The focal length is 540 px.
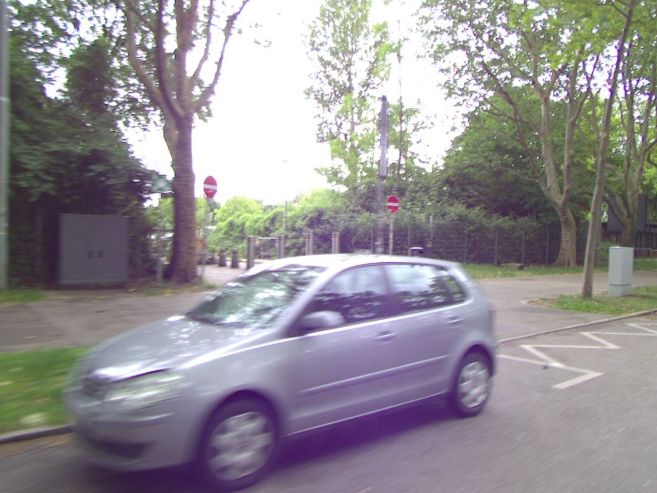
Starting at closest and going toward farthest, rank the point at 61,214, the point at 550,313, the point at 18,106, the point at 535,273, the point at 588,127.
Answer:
the point at 550,313, the point at 61,214, the point at 18,106, the point at 535,273, the point at 588,127

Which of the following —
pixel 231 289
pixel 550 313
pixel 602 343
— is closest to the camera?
pixel 231 289

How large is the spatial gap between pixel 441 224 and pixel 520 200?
12.0m

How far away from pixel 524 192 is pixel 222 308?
29783 mm

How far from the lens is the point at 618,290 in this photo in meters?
16.1

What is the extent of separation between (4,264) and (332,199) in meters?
19.5

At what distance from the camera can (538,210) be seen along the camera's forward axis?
111ft

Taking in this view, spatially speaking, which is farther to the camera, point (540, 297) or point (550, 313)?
point (540, 297)

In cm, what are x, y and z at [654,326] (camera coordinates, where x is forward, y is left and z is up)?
(1028, -612, -145)

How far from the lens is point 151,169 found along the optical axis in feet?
42.5

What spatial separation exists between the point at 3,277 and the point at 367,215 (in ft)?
51.9

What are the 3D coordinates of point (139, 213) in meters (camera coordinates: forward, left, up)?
(15.01, 5.21, 0.88)

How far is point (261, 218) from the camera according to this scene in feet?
108

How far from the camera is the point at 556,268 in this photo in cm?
2576

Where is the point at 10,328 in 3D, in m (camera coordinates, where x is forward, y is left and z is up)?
(8.05, 4.72, -1.17)

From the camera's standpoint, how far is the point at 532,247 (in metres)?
29.3

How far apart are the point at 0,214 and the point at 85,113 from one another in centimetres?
498

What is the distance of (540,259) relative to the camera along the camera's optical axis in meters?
29.7

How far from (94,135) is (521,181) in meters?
25.3

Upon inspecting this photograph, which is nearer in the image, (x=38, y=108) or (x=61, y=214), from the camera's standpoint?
(x=61, y=214)

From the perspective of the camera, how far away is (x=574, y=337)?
900 centimetres

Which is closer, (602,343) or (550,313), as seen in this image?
(602,343)

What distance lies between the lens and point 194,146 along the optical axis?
46.2ft
